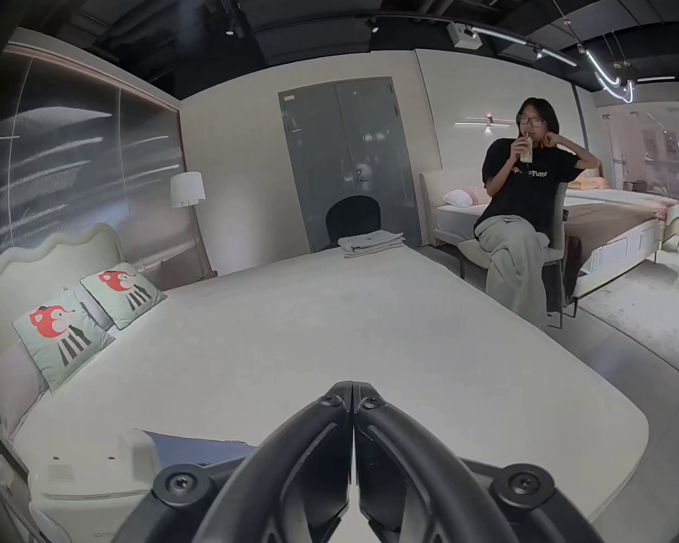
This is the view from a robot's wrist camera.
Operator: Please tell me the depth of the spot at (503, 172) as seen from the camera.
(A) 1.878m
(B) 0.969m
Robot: (B) 0.969m
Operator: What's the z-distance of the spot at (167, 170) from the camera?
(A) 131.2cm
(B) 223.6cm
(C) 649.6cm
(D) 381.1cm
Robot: (B) 223.6cm
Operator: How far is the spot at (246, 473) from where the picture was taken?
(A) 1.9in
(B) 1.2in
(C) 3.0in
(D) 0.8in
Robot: (A) 1.9in
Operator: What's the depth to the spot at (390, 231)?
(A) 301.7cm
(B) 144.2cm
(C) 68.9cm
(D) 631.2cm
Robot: (A) 301.7cm
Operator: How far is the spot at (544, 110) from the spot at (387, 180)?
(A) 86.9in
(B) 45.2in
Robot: (A) 86.9in
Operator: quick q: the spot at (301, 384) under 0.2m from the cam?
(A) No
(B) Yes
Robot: (A) No
